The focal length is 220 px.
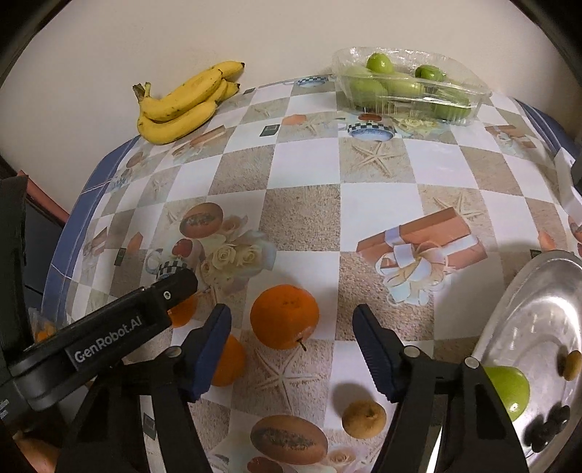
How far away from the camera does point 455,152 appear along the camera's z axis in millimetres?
161

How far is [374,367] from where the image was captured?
8.2 cm

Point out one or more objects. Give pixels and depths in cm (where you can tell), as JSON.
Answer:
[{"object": "orange", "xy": [227, 360], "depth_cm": 11.9}, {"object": "metal tray", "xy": [538, 291]}, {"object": "brown fruit", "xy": [364, 418], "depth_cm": 8.9}, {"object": "green apple", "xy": [509, 389]}]

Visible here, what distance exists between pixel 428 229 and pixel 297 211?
4.10 inches

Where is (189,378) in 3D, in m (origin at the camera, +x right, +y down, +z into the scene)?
(-0.036, 0.045, 0.064)

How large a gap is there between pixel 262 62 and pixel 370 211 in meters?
0.328

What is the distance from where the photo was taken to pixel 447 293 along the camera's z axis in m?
0.121

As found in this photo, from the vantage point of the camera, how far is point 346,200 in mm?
170

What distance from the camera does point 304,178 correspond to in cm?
19.0

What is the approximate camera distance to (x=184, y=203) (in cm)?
22.2

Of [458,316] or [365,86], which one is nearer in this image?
[458,316]

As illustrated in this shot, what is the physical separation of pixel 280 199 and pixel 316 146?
7.1cm

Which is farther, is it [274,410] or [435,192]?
[435,192]

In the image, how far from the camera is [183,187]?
23.4 centimetres

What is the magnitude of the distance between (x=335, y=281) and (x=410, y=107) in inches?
8.38

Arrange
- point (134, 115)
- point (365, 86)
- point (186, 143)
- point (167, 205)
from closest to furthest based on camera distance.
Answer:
point (365, 86) < point (167, 205) < point (186, 143) < point (134, 115)

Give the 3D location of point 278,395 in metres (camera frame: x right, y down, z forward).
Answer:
(-0.007, 0.096, 0.124)

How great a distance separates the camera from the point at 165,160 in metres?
0.283
